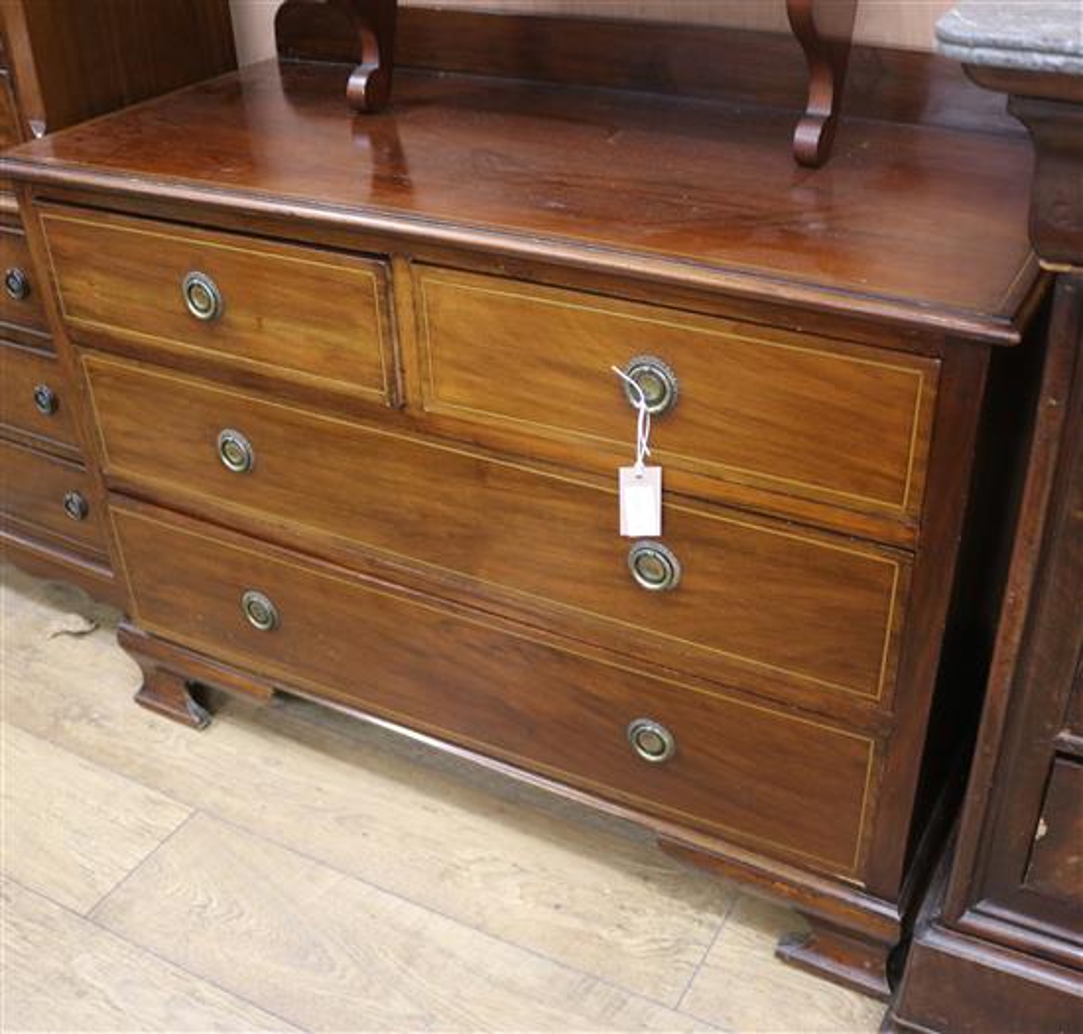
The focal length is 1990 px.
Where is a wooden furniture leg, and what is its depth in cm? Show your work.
Pixel: (828, 918)
Edge pixels: (662, 836), (887, 966)
Size in the image = √((887 - 662)² + (966 - 836)²) = 260 px
Physical size ≈ 22.4 cm
Distance from the camera = focal length × physical size / size in the image = 1990 × 22.4 / 260 = 171.4 cm
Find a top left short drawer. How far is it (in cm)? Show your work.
Pixel: (223, 302)
Edge pixels: (50, 255), (392, 341)
Size in the image = √((392 - 50)² + (341 - 255)²) = 353 px
Physical size ≈ 30.2 cm
Distance from the camera = focal length × physical size / size in the image = 1990 × 30.2 / 353 = 170.2 cm
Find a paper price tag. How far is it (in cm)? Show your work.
Pixel: (640, 501)
Edge pixels: (640, 467), (640, 536)
Size in the image = 536 - 467 = 69 px
Physical size ≈ 5.4 cm
Distance from the camera = focal length × physical size / size in the image = 1990 × 5.4 / 69 = 155.7 cm
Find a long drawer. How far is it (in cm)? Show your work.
Pixel: (522, 534)
Edge pixels: (97, 410), (894, 646)
Size in the image = √((894 - 97)² + (646 - 410)²) = 831 px
Physical size ≈ 69.4 cm
Distance from the camera = focal length × physical size / size in the image = 1990 × 69.4 / 831 = 166.2 cm
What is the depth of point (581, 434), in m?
1.570
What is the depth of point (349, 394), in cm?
167.9
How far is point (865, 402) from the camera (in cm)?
144.1
